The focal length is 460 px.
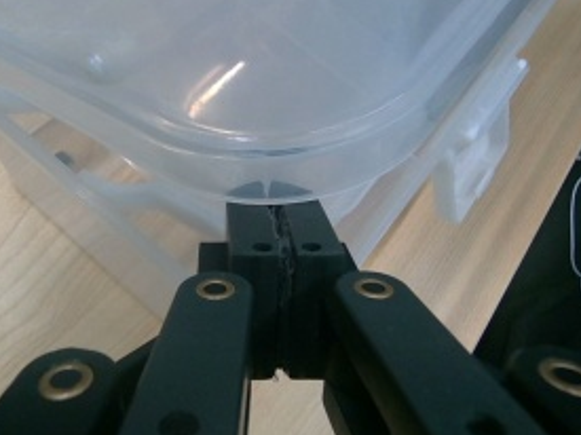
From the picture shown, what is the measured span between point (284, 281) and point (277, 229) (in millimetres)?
16

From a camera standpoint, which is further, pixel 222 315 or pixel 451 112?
pixel 451 112

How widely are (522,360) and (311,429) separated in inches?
7.36

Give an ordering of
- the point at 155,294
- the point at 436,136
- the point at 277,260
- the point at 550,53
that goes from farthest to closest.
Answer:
the point at 550,53
the point at 155,294
the point at 436,136
the point at 277,260

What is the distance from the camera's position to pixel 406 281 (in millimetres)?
279

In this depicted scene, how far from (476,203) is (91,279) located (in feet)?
0.801

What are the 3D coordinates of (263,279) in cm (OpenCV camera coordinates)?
(-0.5, 1.2, 8.6)

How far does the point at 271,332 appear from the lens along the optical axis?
0.283 feet

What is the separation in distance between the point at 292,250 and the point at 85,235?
0.572ft

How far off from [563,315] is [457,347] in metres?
0.348

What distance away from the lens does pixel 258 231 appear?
0.311 feet

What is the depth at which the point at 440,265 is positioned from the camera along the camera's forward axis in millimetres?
290

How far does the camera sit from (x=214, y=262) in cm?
9.5

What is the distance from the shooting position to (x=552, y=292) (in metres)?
0.379

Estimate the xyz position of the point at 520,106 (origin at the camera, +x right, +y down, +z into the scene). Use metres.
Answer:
(0.171, -0.083, 0.367)

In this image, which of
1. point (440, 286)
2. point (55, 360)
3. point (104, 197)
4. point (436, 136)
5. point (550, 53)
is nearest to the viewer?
point (55, 360)

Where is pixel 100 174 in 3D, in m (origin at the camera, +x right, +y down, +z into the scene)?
(-0.111, -0.025, 0.257)

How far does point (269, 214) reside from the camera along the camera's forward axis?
0.108 metres

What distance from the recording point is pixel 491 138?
0.260 m

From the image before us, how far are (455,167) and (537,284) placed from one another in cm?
21.6

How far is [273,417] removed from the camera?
0.227 metres

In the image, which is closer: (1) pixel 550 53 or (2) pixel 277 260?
(2) pixel 277 260
